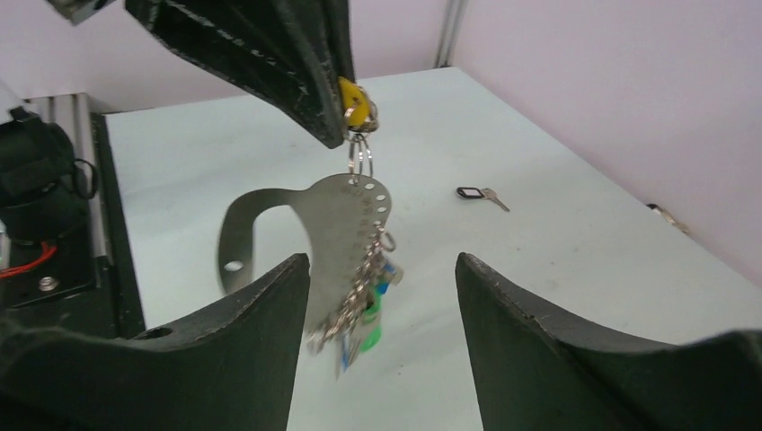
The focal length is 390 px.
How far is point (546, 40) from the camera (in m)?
0.698
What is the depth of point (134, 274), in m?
0.411
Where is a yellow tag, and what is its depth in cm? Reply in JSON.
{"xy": [353, 96], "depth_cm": 14.7}
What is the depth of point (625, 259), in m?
0.526
